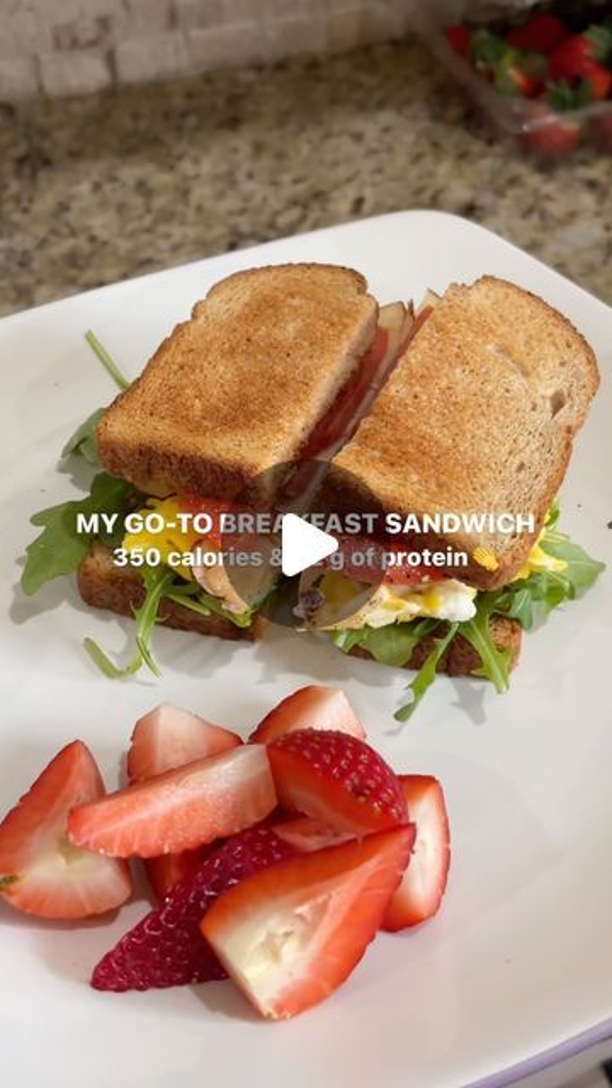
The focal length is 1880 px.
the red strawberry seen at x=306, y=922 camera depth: 40.3 centimeters
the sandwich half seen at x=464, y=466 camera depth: 48.4 centimeters
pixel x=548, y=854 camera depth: 44.4 centimeters
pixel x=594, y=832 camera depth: 44.7 centimeters
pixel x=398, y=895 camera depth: 42.4 centimeters
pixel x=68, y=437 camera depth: 53.6 centimeters
